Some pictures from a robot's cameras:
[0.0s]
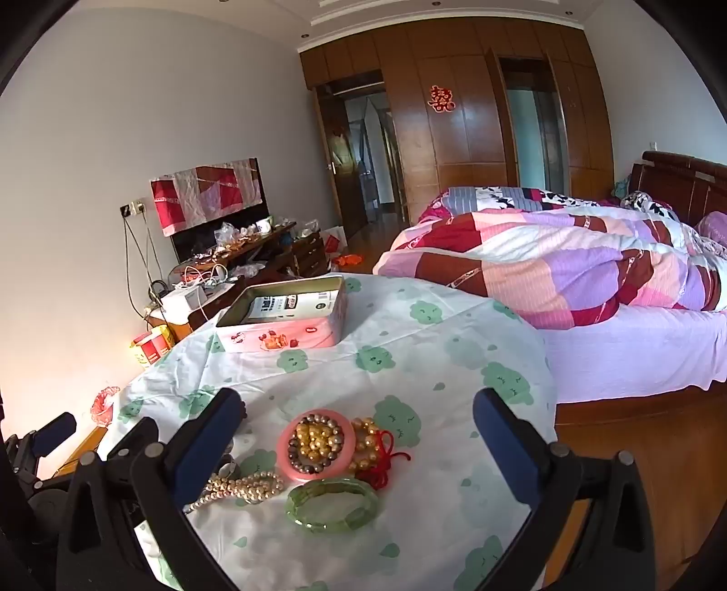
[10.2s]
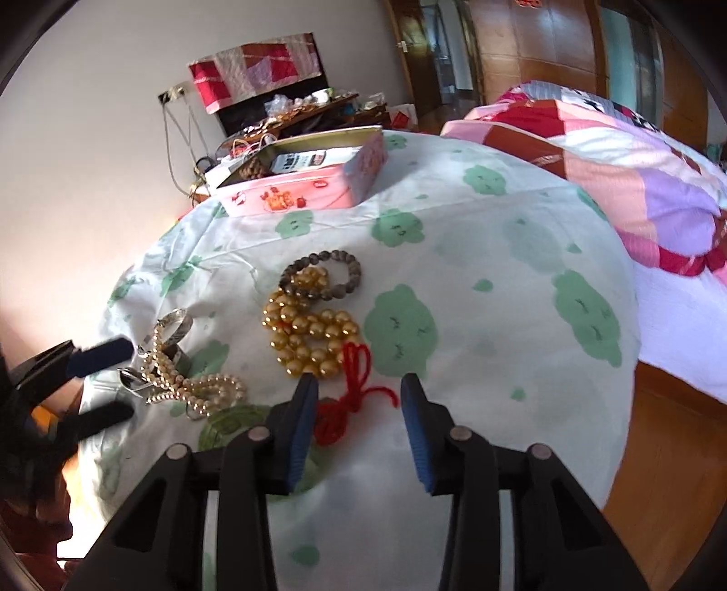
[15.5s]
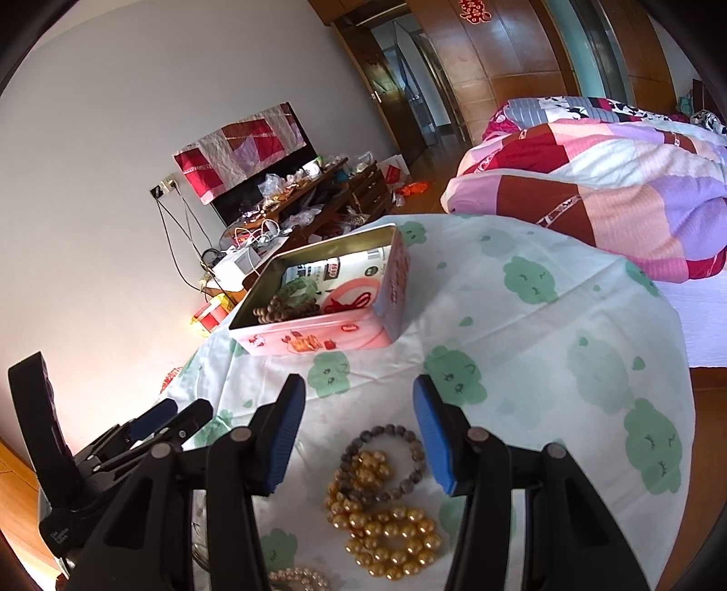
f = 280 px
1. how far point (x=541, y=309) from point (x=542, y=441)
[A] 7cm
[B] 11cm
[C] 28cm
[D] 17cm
B
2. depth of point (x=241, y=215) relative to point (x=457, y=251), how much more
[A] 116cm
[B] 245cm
A
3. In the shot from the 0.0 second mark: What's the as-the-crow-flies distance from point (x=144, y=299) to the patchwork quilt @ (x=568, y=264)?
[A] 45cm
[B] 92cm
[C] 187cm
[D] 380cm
C
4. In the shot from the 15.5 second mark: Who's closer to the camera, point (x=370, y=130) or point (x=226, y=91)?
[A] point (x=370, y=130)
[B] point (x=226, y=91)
B
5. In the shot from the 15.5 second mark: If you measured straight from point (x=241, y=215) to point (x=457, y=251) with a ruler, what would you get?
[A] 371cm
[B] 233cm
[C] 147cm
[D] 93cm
C
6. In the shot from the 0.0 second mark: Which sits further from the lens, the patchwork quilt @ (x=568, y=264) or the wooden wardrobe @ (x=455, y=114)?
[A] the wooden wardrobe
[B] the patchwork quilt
A
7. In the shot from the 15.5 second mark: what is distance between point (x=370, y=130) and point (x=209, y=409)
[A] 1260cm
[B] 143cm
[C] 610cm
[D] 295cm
D
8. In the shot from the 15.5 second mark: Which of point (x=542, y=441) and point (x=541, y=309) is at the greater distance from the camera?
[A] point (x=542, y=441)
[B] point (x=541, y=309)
B
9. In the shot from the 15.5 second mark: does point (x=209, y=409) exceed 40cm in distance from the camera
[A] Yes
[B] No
B
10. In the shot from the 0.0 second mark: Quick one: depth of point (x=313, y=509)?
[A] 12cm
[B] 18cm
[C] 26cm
B
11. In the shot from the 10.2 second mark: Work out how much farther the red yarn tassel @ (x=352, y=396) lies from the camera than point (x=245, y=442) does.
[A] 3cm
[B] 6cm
B
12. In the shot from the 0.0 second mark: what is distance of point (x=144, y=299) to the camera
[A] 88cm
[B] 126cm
B
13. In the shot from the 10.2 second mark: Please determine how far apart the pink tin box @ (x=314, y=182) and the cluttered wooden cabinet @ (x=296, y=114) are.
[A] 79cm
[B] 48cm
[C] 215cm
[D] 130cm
D
